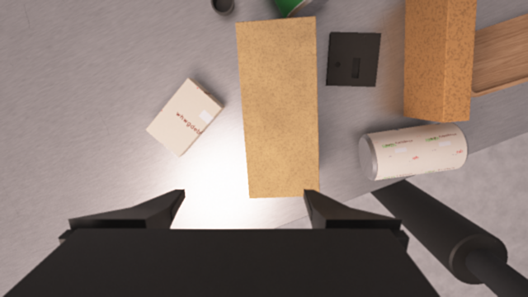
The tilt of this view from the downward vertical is 11 deg.
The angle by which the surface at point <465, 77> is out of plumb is 90 deg.
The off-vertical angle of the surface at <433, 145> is 69 deg.
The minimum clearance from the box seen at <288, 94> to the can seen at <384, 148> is 7.1 cm.
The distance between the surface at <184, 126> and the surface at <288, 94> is 16.1 cm.
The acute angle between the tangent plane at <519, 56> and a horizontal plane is 0 deg.
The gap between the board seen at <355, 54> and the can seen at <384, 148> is 6.5 cm.
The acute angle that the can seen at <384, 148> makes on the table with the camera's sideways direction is 9 deg.
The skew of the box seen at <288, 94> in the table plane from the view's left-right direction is 87 deg.
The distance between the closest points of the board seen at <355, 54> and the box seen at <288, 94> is 2.6 cm.
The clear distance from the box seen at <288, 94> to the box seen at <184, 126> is 3.5 cm.
